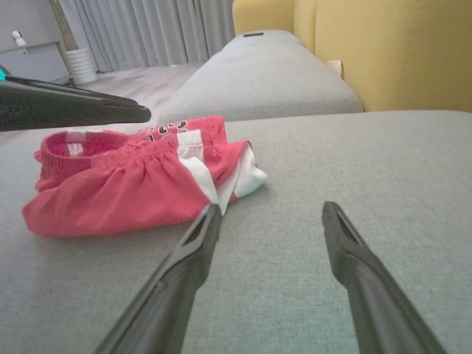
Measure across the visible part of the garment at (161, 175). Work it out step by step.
Physical size ≈ 20.7 cm
Endpoints: (36, 188), (256, 166)
Size in pixels = √((256 - 36)² + (188 - 166)²) = 221 px
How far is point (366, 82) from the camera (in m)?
0.674
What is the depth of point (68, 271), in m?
0.193
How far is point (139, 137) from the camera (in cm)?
26.6
